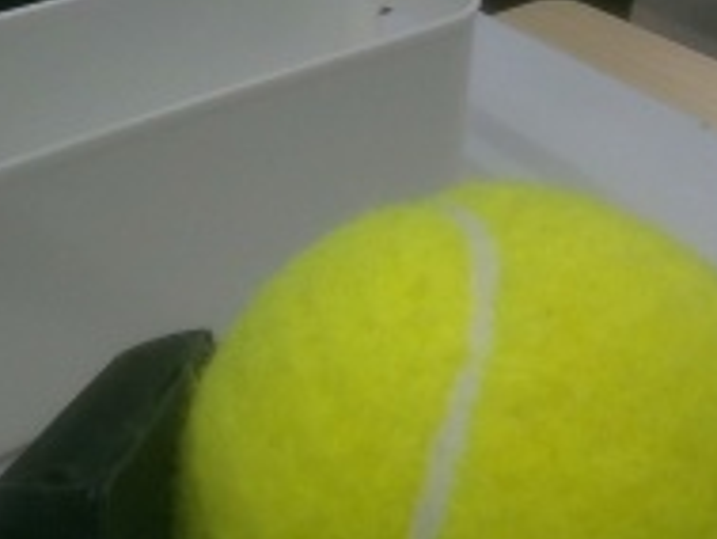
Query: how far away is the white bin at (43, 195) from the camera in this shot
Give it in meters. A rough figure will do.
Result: 0.21
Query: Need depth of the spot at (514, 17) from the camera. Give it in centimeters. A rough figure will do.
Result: 54
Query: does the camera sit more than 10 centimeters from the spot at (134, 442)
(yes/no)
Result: no
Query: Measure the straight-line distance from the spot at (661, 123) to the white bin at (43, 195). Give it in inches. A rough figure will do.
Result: 12
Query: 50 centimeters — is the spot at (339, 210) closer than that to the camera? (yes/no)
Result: yes
